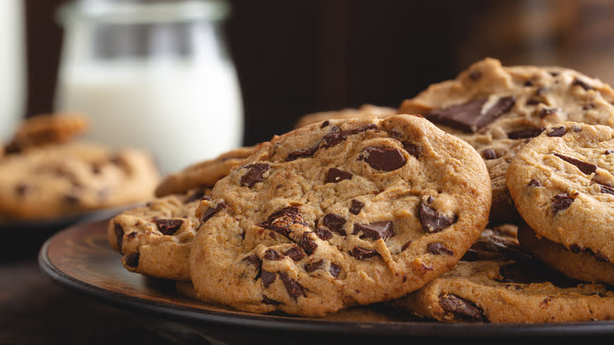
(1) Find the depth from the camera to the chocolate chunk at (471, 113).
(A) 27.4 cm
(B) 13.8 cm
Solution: A
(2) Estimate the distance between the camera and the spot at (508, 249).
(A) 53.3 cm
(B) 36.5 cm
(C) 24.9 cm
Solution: C
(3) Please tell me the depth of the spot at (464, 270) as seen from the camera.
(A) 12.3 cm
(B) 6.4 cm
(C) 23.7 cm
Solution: C
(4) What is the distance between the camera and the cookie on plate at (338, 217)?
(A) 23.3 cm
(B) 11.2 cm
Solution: A
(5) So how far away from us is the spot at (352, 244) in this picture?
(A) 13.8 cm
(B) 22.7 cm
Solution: B
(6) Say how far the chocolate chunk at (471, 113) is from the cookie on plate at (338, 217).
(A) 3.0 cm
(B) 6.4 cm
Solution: B
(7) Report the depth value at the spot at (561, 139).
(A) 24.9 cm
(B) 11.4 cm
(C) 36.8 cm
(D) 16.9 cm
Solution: A
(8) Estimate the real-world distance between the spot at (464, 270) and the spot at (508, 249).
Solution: 1.9 cm.
